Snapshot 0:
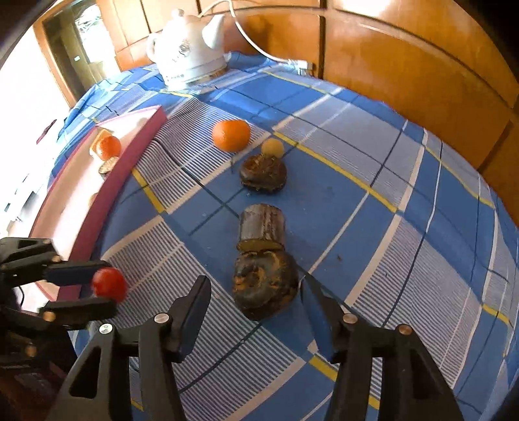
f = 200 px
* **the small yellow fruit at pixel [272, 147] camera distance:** 18.9 cm.
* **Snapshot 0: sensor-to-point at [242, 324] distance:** 13.3 cm.
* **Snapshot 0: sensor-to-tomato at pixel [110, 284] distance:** 9.7 cm.
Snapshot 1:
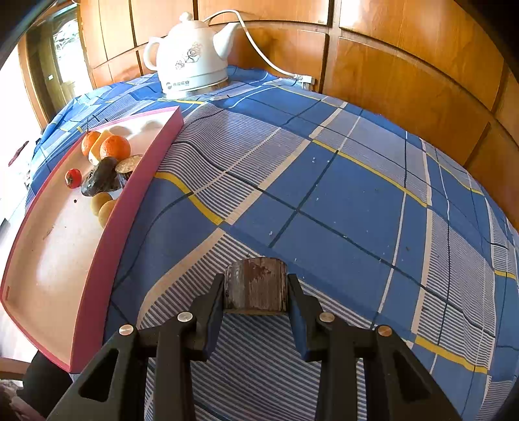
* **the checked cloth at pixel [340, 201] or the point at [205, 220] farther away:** The checked cloth at pixel [340, 201].
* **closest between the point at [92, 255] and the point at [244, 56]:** The point at [92, 255].
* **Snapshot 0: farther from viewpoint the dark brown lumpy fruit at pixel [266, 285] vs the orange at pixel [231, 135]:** The orange.
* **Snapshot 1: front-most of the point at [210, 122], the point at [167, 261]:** The point at [167, 261].
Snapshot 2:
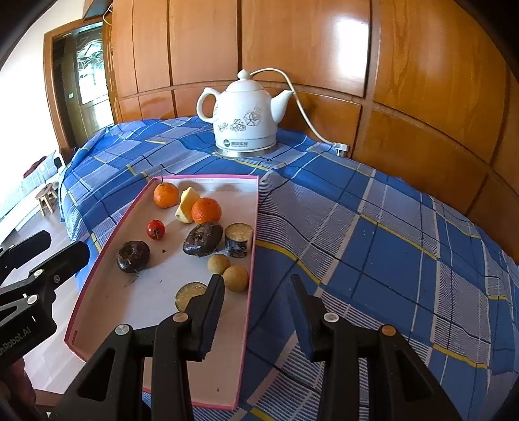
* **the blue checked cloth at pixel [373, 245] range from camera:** 25.1 cm.
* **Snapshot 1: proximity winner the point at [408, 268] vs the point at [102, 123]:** The point at [408, 268].
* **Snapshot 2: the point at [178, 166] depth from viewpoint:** 40.3 cm.
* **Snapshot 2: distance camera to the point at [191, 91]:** 63.1 cm.
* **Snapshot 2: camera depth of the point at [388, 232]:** 26.9 cm.
